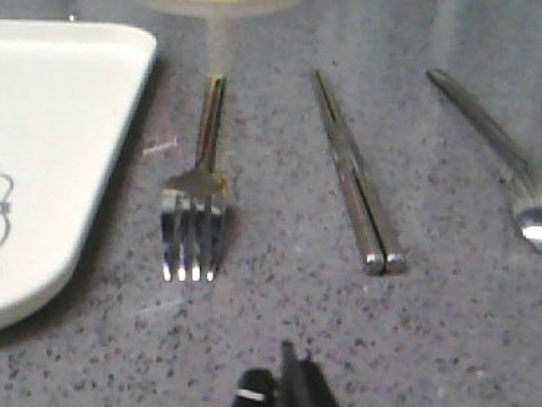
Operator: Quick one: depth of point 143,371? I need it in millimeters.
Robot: 204 mm.
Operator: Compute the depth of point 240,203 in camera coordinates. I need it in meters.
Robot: 0.287 m.
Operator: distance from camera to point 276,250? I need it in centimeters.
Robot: 25.9 cm.
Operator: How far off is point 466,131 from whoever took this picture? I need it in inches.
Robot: 13.8 in.
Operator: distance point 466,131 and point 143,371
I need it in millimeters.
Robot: 211 mm.
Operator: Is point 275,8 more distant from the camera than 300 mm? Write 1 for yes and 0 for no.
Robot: 1
